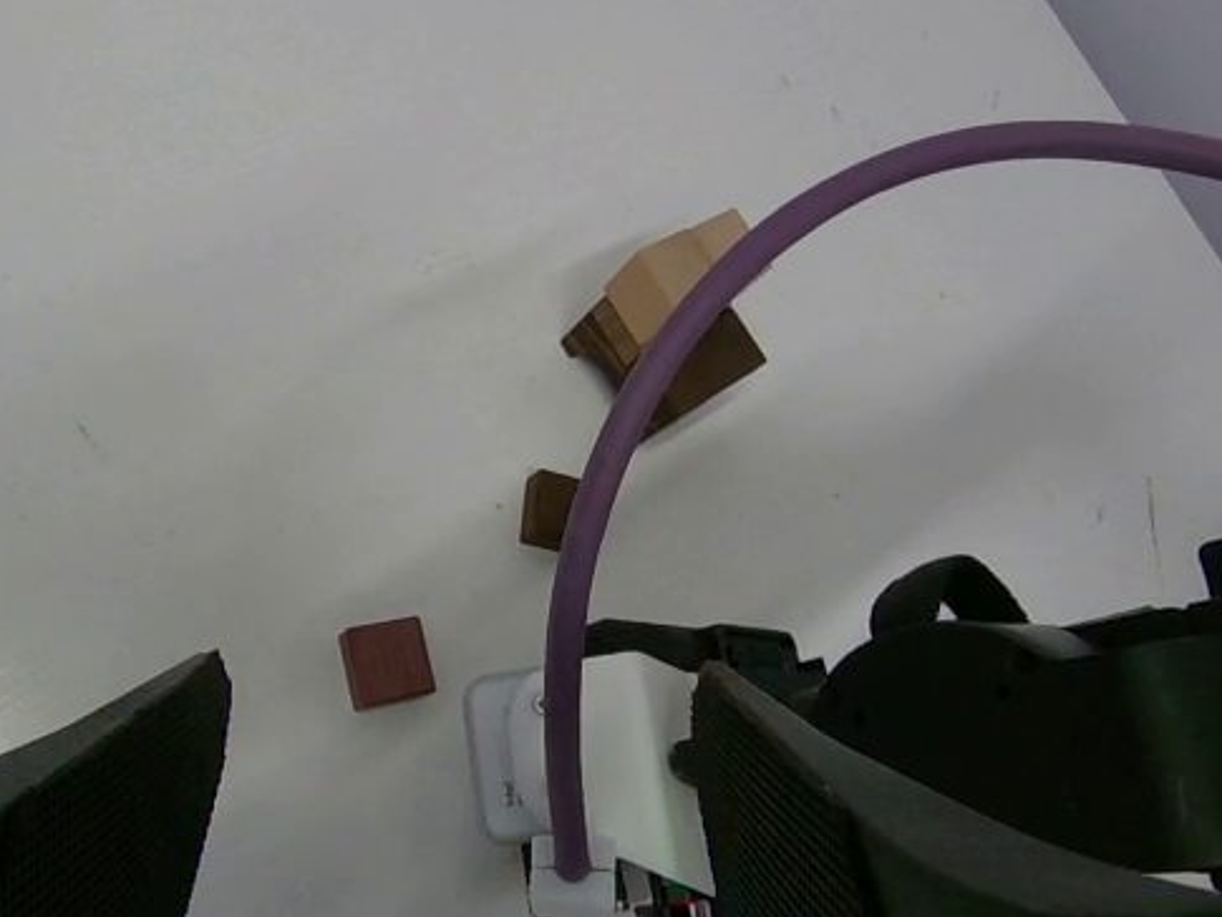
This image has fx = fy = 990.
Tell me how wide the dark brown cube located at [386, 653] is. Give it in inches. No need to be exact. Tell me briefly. Something like 1 inch.
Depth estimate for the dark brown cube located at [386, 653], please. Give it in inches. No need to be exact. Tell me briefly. The camera is 14 inches from the dark brown cube located at [386, 653].
